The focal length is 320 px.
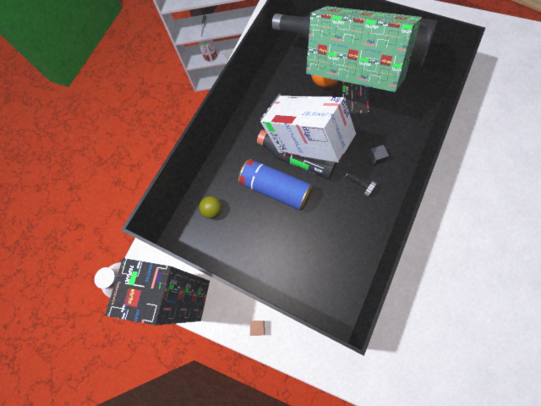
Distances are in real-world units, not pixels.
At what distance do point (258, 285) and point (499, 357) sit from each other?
1.328 feet

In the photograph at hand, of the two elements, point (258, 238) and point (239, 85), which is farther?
point (239, 85)

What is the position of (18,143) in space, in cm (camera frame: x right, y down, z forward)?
(-145.9, -34.5, 185.7)

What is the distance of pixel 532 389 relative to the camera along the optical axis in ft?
1.63

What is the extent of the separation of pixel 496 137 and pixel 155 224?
68.1 centimetres

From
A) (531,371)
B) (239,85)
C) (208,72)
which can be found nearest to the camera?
(531,371)

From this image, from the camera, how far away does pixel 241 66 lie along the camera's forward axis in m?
0.64

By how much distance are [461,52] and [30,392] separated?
199.4 cm

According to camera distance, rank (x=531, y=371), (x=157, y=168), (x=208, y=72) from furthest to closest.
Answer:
(x=208, y=72) > (x=157, y=168) > (x=531, y=371)

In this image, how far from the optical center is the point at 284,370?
53.1 cm

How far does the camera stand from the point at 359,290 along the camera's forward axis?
559mm

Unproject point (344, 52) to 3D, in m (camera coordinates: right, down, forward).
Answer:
(0.123, -0.250, 0.536)

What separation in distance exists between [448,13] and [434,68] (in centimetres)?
16.6

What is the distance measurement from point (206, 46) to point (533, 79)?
1.39 meters

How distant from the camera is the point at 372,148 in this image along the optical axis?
2.026ft

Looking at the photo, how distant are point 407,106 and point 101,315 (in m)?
1.55

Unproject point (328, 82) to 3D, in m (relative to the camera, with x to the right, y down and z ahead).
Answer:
(0.118, -0.246, 0.655)

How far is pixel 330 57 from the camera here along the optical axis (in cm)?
55.3

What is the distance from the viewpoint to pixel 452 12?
2.444 ft

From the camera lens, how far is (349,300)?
55.5 centimetres

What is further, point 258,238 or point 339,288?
point 258,238

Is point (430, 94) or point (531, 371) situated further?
point (430, 94)

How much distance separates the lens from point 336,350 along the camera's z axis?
0.53 metres
